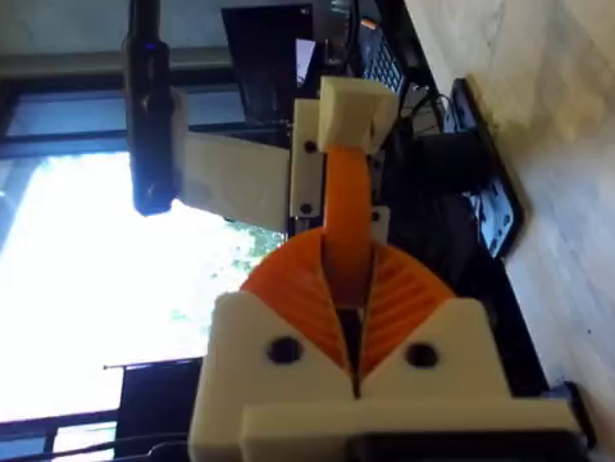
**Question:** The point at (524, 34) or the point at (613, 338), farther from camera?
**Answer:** The point at (524, 34)

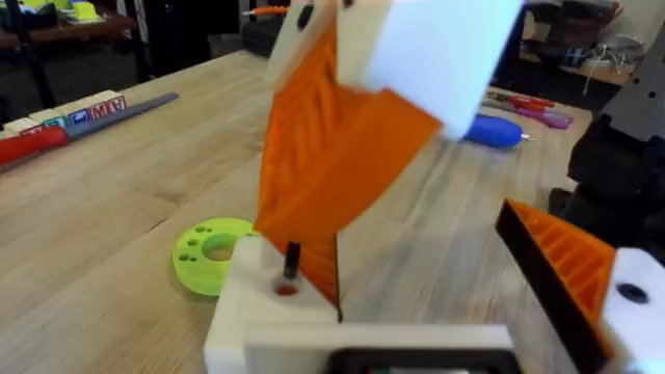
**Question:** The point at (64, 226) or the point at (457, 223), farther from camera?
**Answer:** The point at (457, 223)

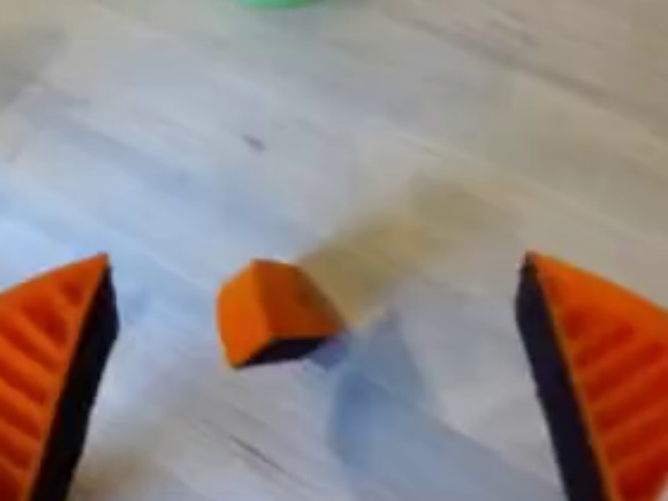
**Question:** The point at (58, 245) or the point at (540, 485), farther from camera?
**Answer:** The point at (58, 245)

